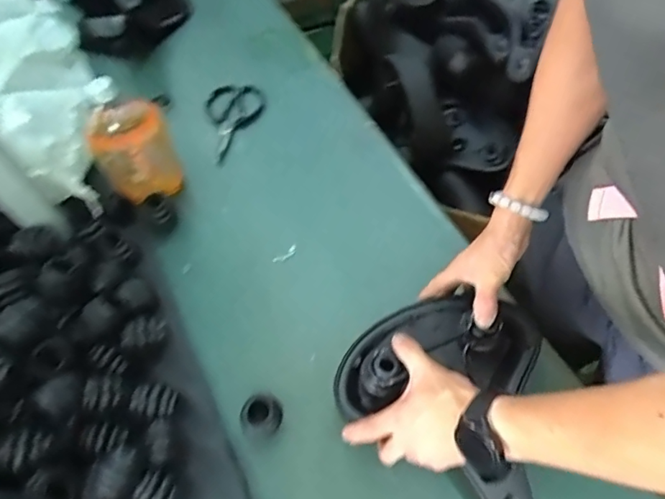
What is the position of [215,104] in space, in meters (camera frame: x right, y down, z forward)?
(-0.208, -0.257, 0.902)

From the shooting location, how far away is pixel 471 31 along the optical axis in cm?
104.5

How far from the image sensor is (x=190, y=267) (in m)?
0.74

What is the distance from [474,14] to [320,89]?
364 millimetres

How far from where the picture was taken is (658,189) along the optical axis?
1.189 ft

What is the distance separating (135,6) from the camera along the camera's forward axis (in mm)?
1010

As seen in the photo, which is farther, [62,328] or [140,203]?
[140,203]

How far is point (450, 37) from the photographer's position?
1108 millimetres

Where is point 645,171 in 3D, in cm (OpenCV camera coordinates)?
(22.5, -5.6, 36.5)

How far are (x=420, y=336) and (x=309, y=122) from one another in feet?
1.62

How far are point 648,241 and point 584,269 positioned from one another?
12.5 centimetres

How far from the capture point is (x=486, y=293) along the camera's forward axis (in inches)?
21.39

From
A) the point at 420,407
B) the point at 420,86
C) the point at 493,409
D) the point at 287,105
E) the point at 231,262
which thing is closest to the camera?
the point at 493,409

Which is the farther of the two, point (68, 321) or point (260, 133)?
point (260, 133)

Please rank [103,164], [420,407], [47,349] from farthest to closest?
[103,164] → [47,349] → [420,407]

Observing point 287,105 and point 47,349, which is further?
point 287,105

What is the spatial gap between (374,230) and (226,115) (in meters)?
0.37

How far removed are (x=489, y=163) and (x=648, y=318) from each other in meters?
0.65

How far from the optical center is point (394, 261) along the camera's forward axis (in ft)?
3.54

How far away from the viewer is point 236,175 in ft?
2.79

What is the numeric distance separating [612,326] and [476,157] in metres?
0.59

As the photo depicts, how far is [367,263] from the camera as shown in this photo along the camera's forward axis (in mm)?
1049

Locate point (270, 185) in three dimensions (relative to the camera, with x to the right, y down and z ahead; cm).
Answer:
(-10.8, -11.1, 88.7)
